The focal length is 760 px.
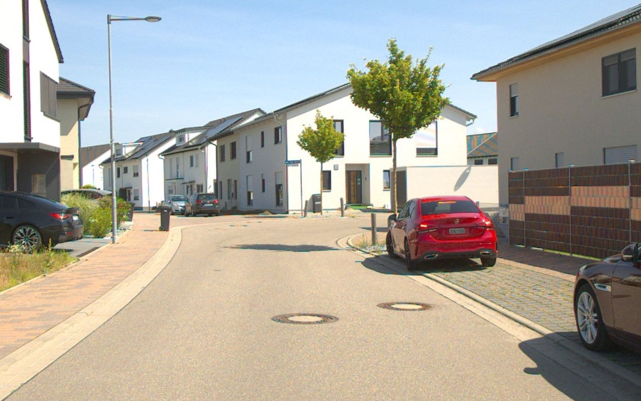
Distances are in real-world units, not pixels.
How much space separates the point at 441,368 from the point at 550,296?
15.4 feet

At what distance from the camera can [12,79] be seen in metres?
22.6

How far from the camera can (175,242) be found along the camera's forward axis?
77.6 feet

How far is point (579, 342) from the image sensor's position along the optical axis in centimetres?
814

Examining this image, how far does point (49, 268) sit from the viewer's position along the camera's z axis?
1421 cm

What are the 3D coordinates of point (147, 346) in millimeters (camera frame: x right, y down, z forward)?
(-1783, 1434, 7800)

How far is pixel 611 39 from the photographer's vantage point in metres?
23.6

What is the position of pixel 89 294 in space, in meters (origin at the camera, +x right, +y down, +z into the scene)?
(-3.47, 1.35, 11.31)

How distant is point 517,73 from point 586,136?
5.20 metres

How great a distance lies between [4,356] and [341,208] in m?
42.3

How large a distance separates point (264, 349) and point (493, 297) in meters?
4.93

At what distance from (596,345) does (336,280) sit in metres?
6.56

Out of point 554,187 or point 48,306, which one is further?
point 554,187

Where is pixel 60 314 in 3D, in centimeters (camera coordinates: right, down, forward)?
(-330, 138, 954)

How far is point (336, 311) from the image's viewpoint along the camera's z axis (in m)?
10.1

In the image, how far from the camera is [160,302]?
10696mm

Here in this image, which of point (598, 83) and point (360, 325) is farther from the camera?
point (598, 83)

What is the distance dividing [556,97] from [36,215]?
59.3 feet

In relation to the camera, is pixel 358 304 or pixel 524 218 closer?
pixel 358 304

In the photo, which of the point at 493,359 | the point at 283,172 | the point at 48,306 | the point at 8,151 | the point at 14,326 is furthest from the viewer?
the point at 283,172

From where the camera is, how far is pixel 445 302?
1126 cm

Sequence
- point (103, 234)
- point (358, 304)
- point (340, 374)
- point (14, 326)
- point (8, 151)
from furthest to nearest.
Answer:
point (103, 234)
point (8, 151)
point (358, 304)
point (14, 326)
point (340, 374)

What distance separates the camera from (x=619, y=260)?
7.38 meters
